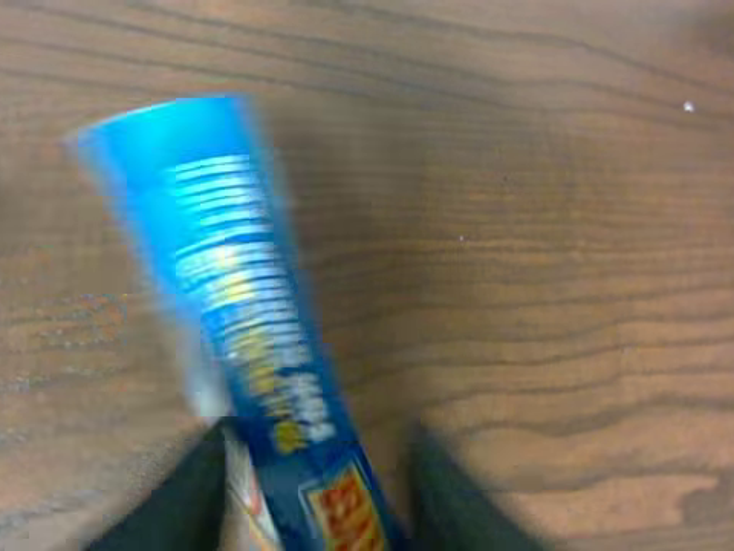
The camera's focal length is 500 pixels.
How far does the spot at pixel column 646, row 391 lie from the point of view of this shot? Answer in centimetres. Digits only.
Answer:
23.1
More than 35 centimeters between the camera and the spot at pixel column 104, row 192? Return a boolean.
Answer:
False
how much further back is the spot at pixel column 328, row 228 compared to the spot at pixel column 243, row 337
Answer in centimetres. Digits only.
Answer:
12.5
Roughly how far is the spot at pixel column 104, row 192 from the spot at pixel column 243, row 337 in the actual scene? Answer in centimetres. Digits only.
Answer:
14.2
Of the two, the spot at pixel column 332, row 365 and the spot at pixel column 676, row 343, which one is farther back?
Answer:
spot at pixel column 676, row 343
Report the depth value at the spot at pixel column 60, row 238. Answer in centimetres. Digits only.
Answer:
18.4
